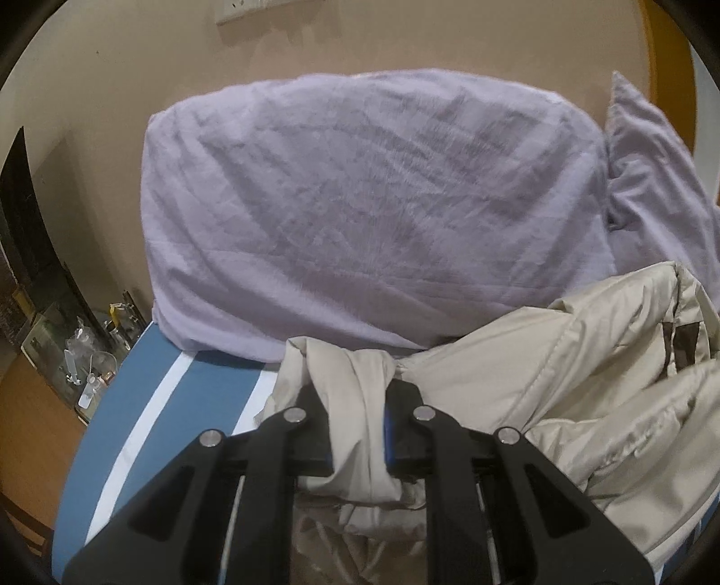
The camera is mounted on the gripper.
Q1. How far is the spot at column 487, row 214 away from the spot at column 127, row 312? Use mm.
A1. 886 mm or so.

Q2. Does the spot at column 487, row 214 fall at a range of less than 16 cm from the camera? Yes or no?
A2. No

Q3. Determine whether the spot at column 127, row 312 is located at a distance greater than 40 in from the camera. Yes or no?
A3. No

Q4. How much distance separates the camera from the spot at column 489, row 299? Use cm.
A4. That's 24.8 cm.

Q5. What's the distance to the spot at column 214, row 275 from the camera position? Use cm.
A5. About 26.5 cm from the camera.

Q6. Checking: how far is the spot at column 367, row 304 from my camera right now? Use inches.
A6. I'd estimate 10.3 in.

